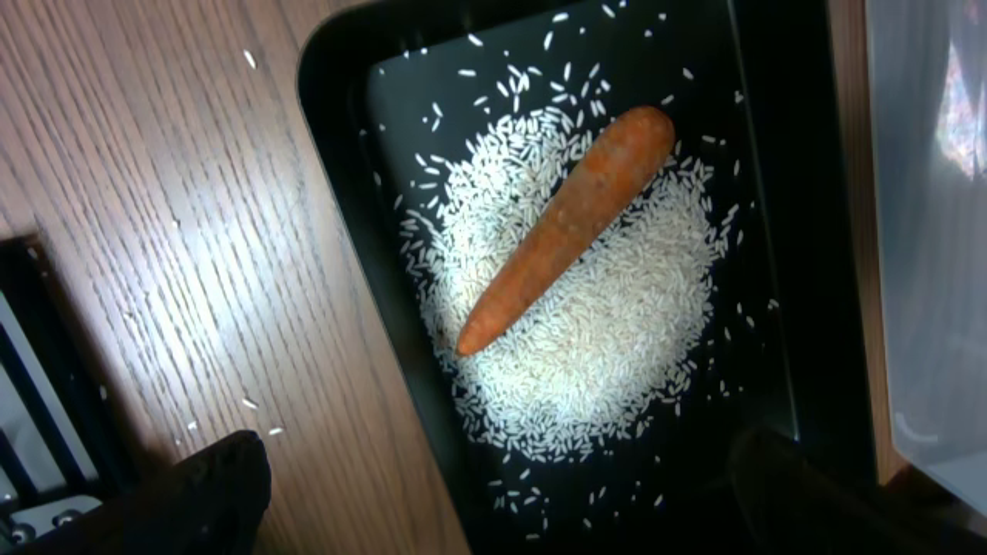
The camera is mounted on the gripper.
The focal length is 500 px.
Q: Is the arm lined up on the carrot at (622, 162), give or take 3 centimeters? (Y/N)
A: N
Q: The gripper must shift which way to line up with the black tray at (751, 45), left or right? Reply in plain English.
A: Right for the black tray at (751, 45).
Q: Gripper-frame vertical error to the black tray at (751, 45)? Reply in plain English.
A: 6.8 centimeters up.
Q: Project the fingertip-to-carrot vector onto the approach axis: how long is it? Reply in plain English.
A: Looks like 12.3 centimeters.
